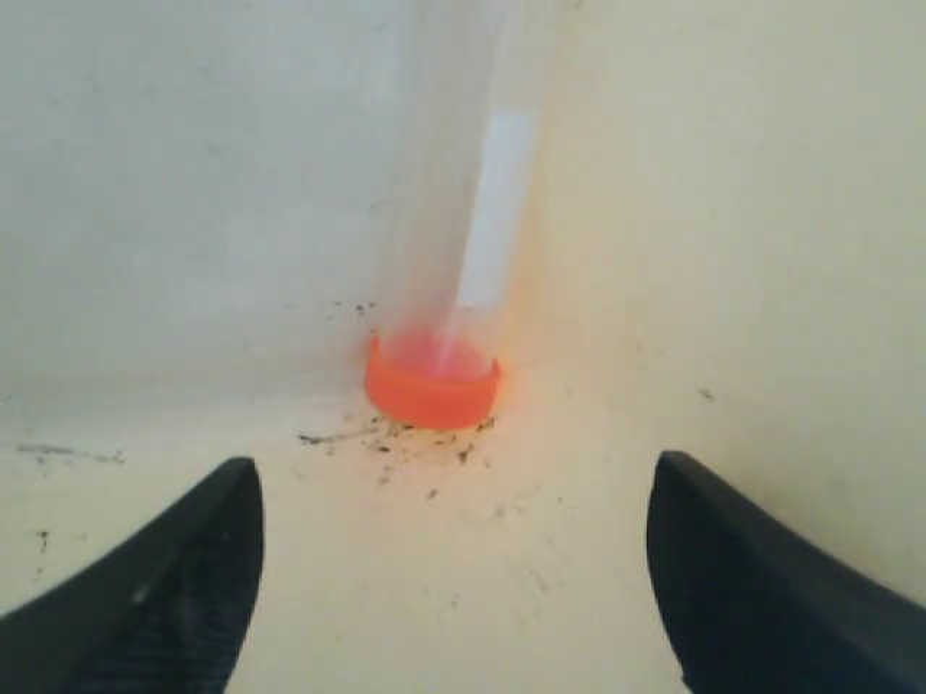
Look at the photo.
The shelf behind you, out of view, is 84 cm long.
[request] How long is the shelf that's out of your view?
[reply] 84 cm
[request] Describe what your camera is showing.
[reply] A clear tube with an orange-red cap and a white label strip is on a pale, marked surface, with two dark gripper fingers at the bottom of the view.
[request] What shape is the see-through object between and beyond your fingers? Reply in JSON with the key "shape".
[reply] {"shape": "cylindrical"}
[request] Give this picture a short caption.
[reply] Capped clear tube before a gripper
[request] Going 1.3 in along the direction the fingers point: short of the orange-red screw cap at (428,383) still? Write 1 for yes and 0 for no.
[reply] 1
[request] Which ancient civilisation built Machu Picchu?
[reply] Machu Picchu was built by the Inca.
